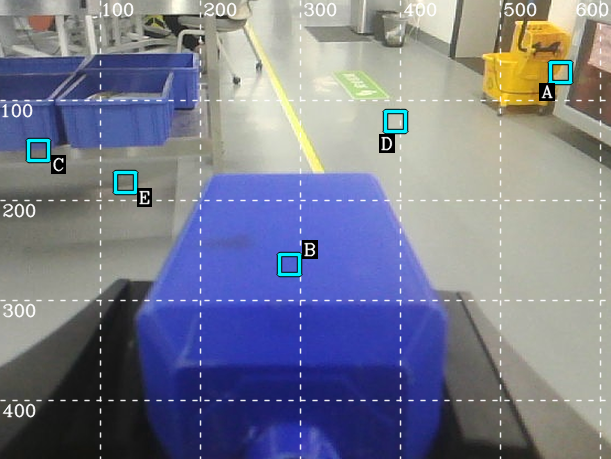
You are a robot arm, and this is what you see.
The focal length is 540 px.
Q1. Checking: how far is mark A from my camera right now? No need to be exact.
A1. Approximately 3.2m.

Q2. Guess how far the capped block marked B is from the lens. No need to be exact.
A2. 0.1m or so.

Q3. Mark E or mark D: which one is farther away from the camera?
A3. I think mark D.

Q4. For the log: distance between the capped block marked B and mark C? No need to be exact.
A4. I get 1.8m.

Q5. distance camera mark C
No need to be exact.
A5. Approximately 1.7m.

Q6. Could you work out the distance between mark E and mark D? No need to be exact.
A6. It's about 1.6m.

